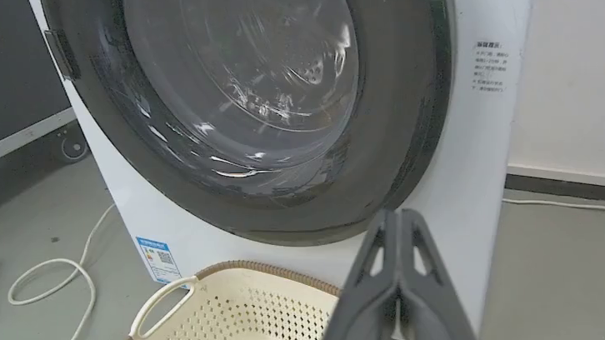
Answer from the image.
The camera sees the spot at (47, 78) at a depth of 129.9 centimetres.
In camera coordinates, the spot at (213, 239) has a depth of 68.6 centimetres.
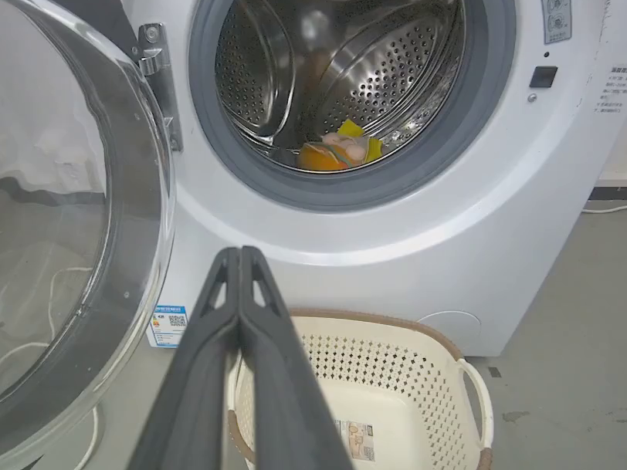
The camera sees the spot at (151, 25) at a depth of 36.7 centimetres.
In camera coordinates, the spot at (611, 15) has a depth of 38.7 centimetres.
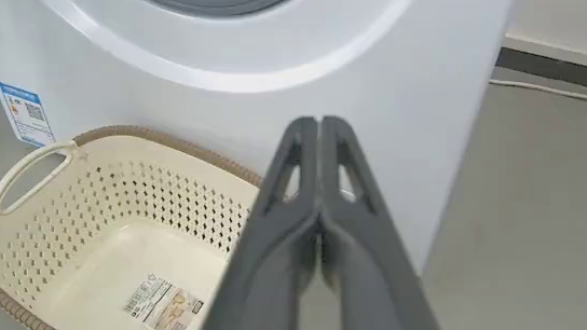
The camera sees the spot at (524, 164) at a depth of 83.6 centimetres.
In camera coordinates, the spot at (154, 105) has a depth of 61.8 centimetres.
